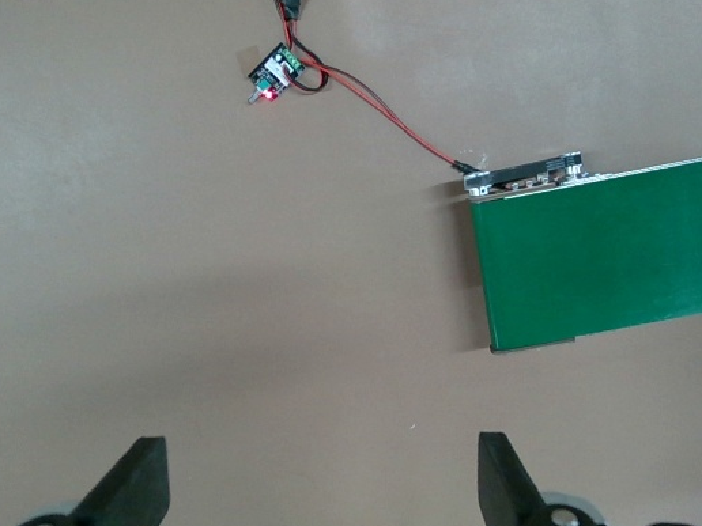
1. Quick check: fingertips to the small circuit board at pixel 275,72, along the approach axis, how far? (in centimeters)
Estimated 38.7 cm.
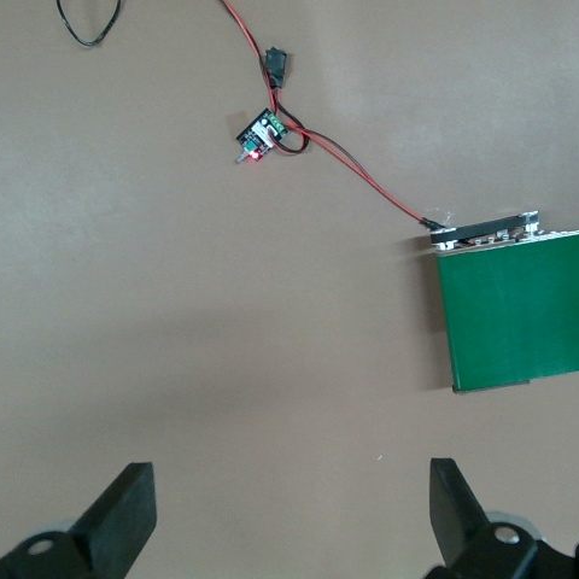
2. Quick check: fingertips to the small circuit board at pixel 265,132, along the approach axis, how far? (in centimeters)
Estimated 37.3 cm.
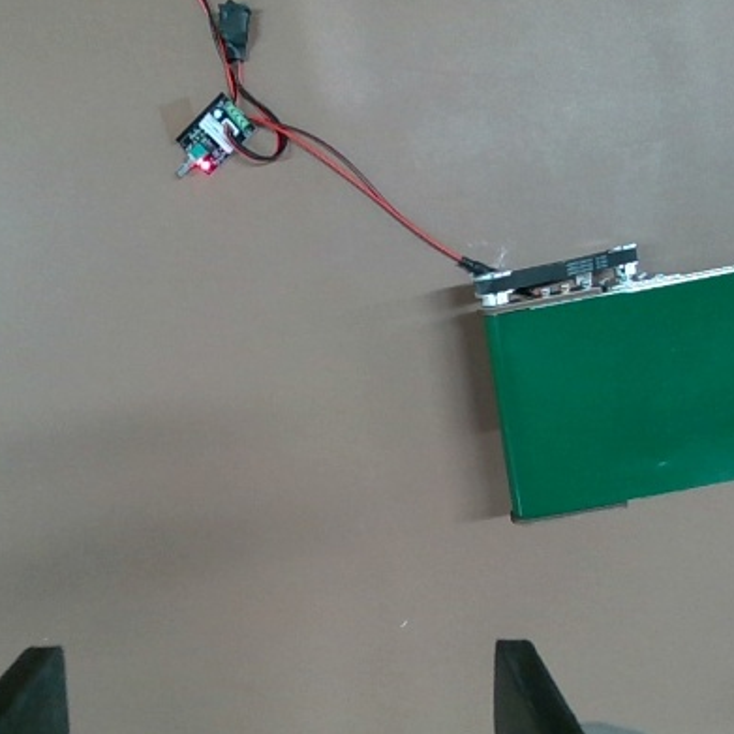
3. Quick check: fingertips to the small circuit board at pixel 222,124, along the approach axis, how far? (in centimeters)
Estimated 38.4 cm.
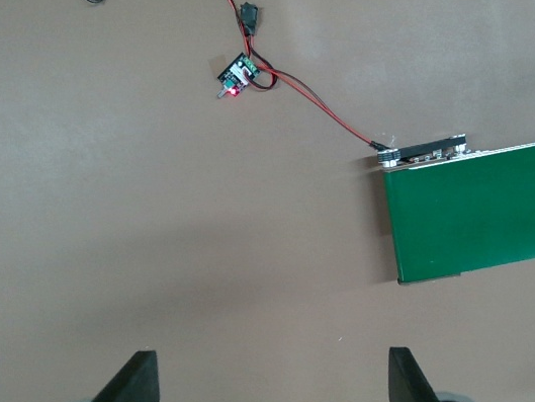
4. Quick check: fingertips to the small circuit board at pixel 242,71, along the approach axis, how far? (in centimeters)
Estimated 38.4 cm.
